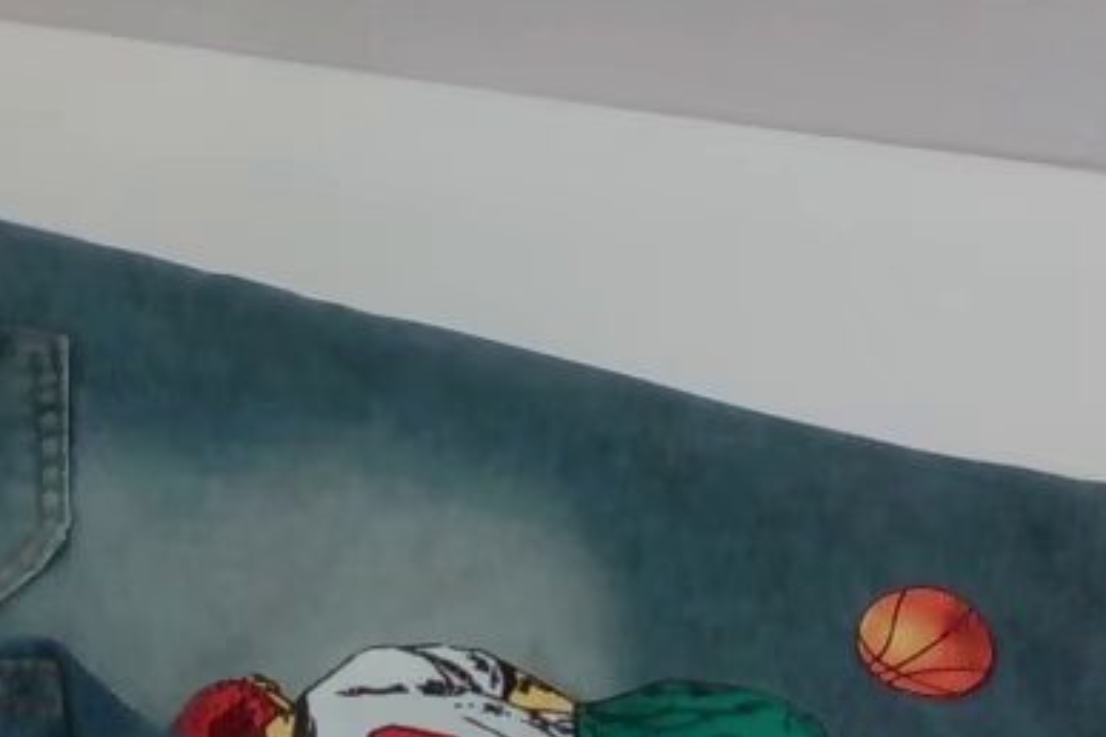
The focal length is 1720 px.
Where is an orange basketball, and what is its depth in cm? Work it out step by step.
Location: (924, 641)
Endpoints: (858, 642), (993, 642)
Span in the image = 993 - 858 = 135 px
Real span ≈ 2.7 cm
Distance from the camera = focal length · real span / span in the image = 1720 · 2.7 / 135 = 34.4 cm
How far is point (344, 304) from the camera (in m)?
0.421
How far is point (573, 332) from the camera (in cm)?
41.6
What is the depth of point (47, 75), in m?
0.486
